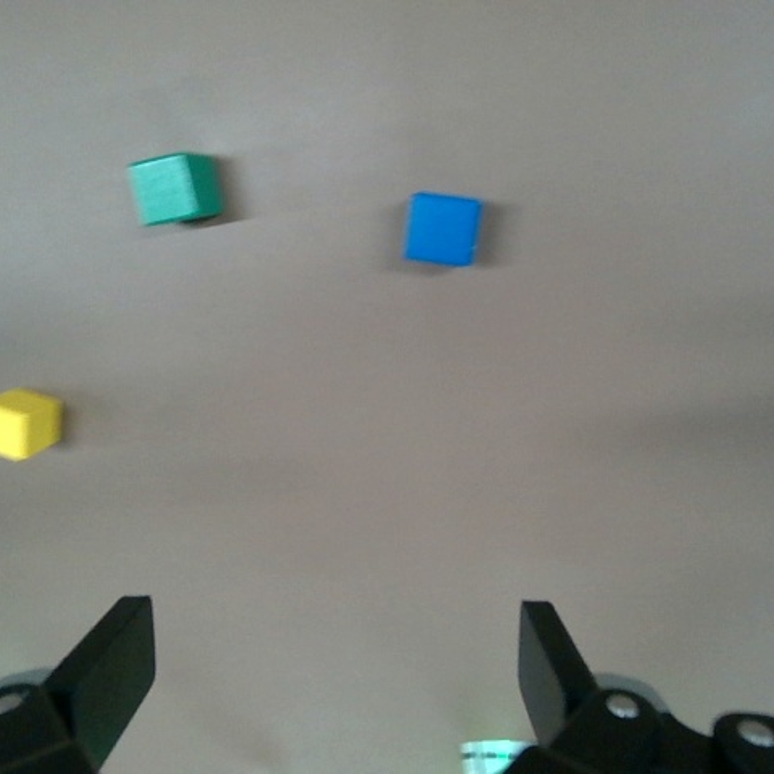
The approach-axis offset between the TCP and the blue block located at 442,226 is 31.8 cm.
Measured against the claw, the blue block located at 442,226 lies right.
In image space, the end effector points at the blue block located at 442,226 after moving up.
